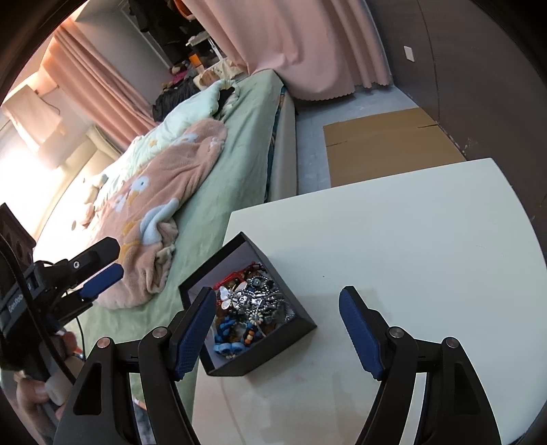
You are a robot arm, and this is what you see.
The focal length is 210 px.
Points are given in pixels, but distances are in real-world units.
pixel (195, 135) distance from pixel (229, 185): 29 cm
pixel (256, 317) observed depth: 19 cm
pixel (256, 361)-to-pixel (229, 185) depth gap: 25 cm
